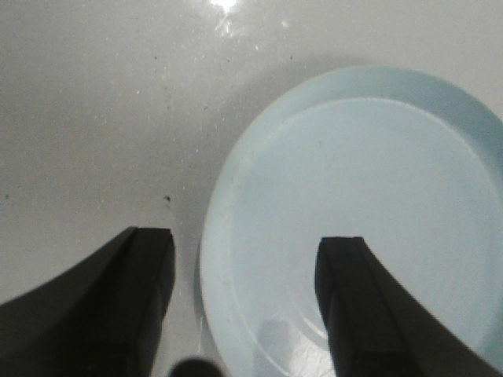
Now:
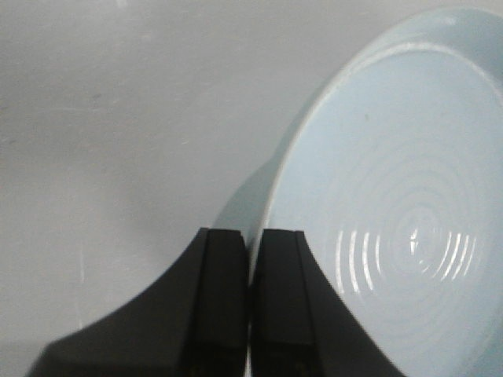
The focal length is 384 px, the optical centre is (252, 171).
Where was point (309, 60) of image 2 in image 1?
[472, 49]
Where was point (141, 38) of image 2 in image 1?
[333, 24]
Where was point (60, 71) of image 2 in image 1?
[273, 45]
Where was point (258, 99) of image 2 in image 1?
[425, 78]
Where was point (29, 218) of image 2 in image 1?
[238, 154]
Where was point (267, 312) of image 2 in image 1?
on the gripper
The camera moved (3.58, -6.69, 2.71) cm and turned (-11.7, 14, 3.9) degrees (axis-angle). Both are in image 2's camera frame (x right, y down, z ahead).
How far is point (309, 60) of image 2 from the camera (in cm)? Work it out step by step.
Match in image 1: (472, 49)
Lens distortion: small
Corrected for the turn = (472, 49) rotated by (11.7, -14, -3.9) degrees = (363, -39)
Shift in y = -39 - 60 = -99 px
Pixels from centre = -39 - 171 = -210 px
Depth = (focal length × move down - pixels from centre × move ahead) / shift = (384 × (-6.69) - (-210) × 2.71) / (-99) = (-2568.96 - (-569.1)) / (-99) = -1999.86 / (-99) = 20.2 cm
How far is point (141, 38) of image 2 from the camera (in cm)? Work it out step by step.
Match in image 1: (333, 24)
Lens distortion: small
Corrected for the turn = (333, 24) rotated by (11.7, -14, -3.9) degrees = (227, -74)
Shift in y = -74 - 38 = -112 px
Pixels from centre = -74 - 171 = -245 px
Depth = (focal length × move down - pixels from centre × move ahead) / shift = (384 × (-6.69) - (-245) × 2.71) / (-112) = (-2568.96 - (-663.95)) / (-112) = -1905.01 / (-112) = 17.0 cm
